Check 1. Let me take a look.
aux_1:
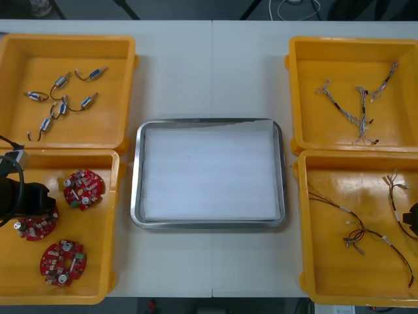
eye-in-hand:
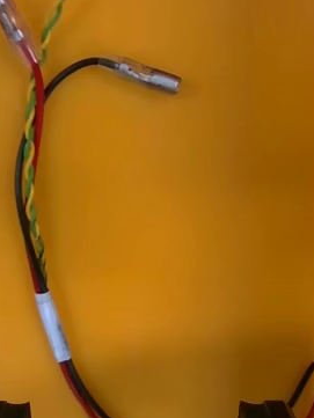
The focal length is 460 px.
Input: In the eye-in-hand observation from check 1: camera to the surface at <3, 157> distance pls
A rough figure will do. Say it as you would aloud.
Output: Twelve centimetres
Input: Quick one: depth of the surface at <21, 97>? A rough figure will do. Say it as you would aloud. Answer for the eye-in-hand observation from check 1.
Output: Twelve centimetres
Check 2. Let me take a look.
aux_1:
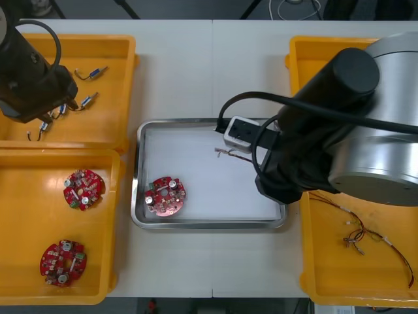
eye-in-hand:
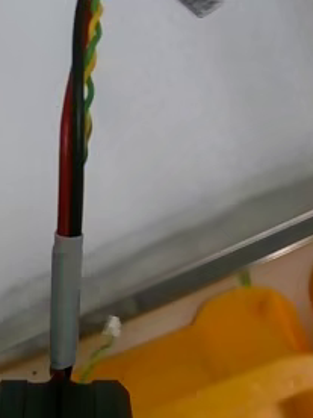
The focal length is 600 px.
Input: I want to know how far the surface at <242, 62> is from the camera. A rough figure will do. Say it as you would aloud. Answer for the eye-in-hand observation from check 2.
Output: Twenty-five centimetres
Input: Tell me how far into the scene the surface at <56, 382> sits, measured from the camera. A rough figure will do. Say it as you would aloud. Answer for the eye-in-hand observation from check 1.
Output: Fourteen centimetres
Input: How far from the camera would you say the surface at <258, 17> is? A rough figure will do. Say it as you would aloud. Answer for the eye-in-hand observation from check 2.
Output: Twenty-five centimetres
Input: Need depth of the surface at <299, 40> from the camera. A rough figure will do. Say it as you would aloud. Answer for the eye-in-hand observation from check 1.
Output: Twelve centimetres
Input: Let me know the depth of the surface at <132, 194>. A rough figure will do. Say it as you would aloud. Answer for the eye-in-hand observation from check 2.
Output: Twenty-seven centimetres
